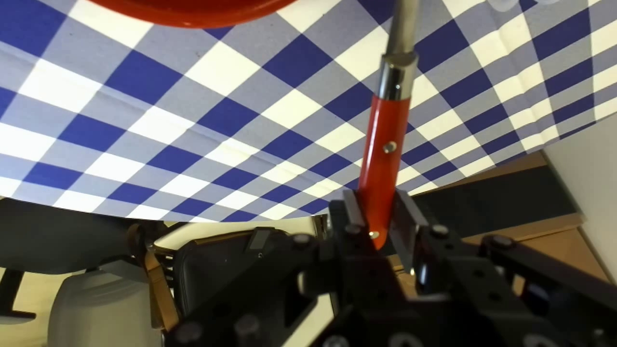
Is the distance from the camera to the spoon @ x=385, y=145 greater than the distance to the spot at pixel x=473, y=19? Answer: nope
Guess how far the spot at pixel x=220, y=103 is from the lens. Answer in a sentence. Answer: Measured from the camera, the spot at pixel x=220, y=103 is 31.4 centimetres away.
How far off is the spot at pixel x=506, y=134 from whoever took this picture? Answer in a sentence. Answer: The spot at pixel x=506, y=134 has a depth from the camera of 46.4 centimetres.
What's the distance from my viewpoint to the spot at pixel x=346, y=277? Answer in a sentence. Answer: The estimated depth of the spot at pixel x=346, y=277 from the camera is 9.9 centimetres.
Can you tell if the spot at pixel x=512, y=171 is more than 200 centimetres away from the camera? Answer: nope
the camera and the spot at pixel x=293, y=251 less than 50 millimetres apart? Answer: nope
